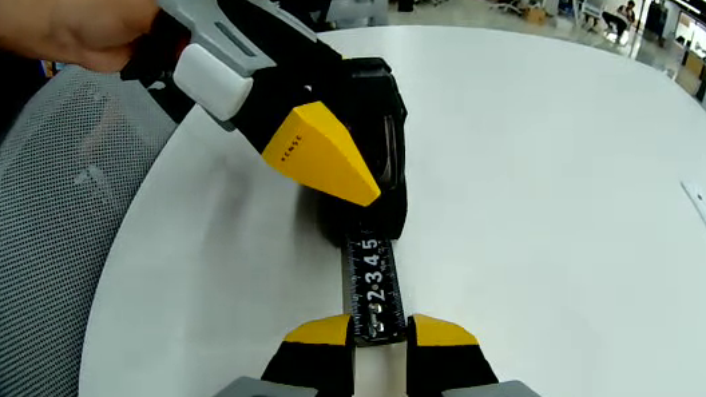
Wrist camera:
> The black tape measure seen at (368, 253): how wide? A rough figure will do.
0.02 meters.
